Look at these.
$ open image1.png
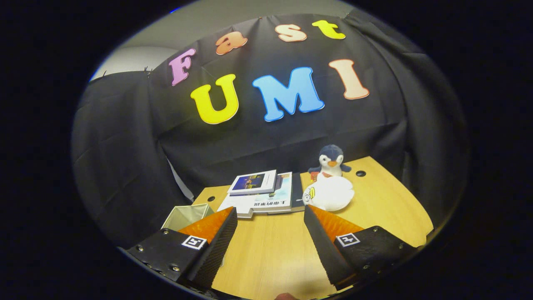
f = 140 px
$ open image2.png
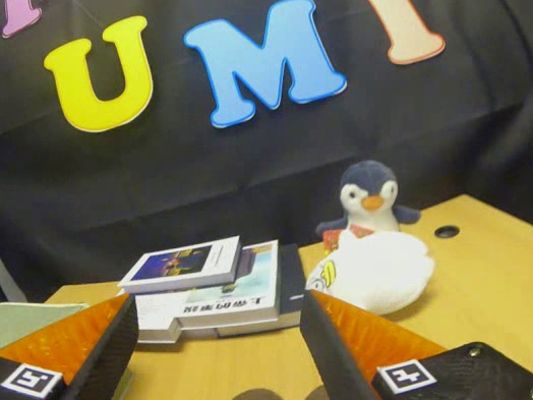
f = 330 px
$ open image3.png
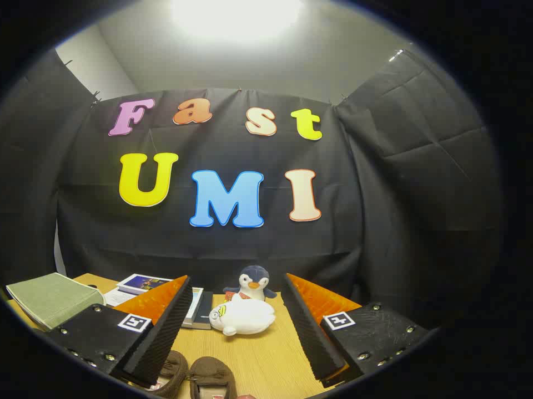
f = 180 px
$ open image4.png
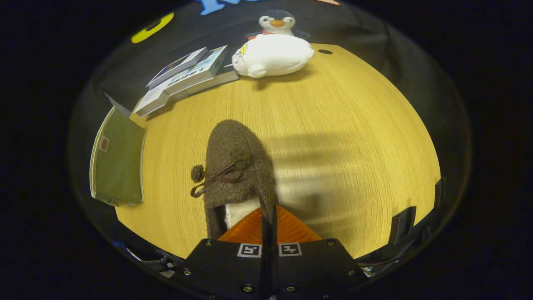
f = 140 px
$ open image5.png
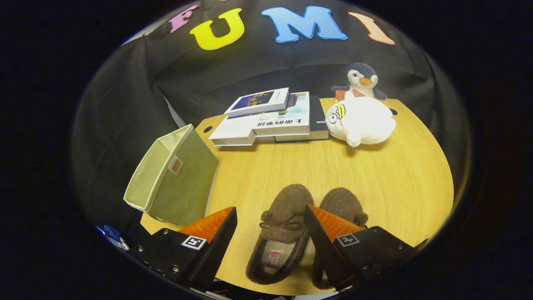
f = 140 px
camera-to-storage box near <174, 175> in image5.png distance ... 23 cm
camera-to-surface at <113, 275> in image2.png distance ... 93 cm
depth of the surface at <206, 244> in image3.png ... 80 cm
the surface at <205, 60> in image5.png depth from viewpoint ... 53 cm
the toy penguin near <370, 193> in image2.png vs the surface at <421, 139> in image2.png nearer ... the toy penguin near <370, 193> in image2.png
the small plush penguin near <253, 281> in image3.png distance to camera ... 53 cm
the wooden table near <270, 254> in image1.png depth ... 34 cm
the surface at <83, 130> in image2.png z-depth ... 82 cm
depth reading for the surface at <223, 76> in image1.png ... 69 cm
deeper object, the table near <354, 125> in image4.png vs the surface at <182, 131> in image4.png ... the surface at <182, 131> in image4.png
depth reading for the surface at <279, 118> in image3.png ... 104 cm
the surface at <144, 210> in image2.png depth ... 88 cm
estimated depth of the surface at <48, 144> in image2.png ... 84 cm
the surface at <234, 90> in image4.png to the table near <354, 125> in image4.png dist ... 27 cm
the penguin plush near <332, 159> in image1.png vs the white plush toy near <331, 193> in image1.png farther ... the penguin plush
